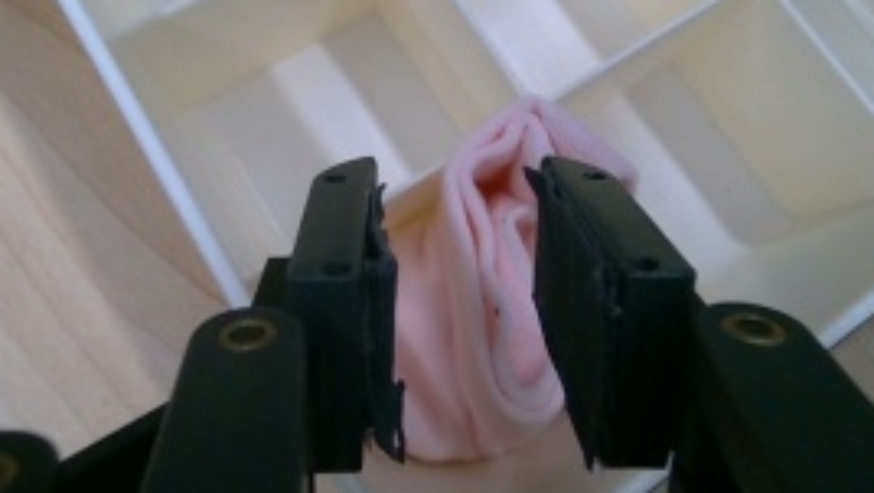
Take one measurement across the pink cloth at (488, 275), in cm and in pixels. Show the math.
True span ≈ 7.6 cm
Opposite edges: (432, 459), (542, 103)
Apparent span = √((542 − 432)² + (459 − 103)²) = 373 px
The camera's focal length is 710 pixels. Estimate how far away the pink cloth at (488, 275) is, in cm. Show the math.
Depth = focal length × true span ÷ apparent span = 710 × 7.6 ÷ 373 = 14.5 cm
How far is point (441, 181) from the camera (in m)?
0.139
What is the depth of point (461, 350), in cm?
13.7
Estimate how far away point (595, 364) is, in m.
0.076
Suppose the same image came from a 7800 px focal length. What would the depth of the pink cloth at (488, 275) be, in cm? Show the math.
Depth = focal length × true span ÷ apparent span = 7800 × 7.6 ÷ 373 = 158.9 cm
